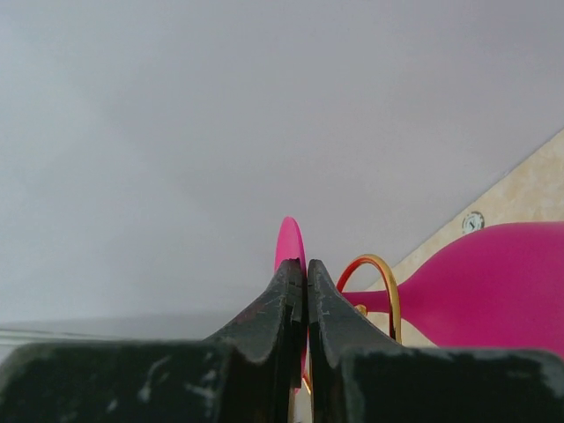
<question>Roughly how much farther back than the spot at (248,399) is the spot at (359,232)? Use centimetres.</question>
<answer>Looks like 57.7 centimeters.</answer>
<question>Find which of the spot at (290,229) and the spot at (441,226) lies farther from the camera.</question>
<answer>Farther: the spot at (441,226)</answer>
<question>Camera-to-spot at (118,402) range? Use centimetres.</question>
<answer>Roughly 3.2 centimeters from the viewpoint.</answer>
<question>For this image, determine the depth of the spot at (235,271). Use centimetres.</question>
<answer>Roughly 73.5 centimeters.</answer>
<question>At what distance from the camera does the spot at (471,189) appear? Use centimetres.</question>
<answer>Somewhere near 52.5 centimeters.</answer>
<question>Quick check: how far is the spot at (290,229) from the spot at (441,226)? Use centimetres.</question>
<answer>Estimated: 50.6 centimeters.</answer>
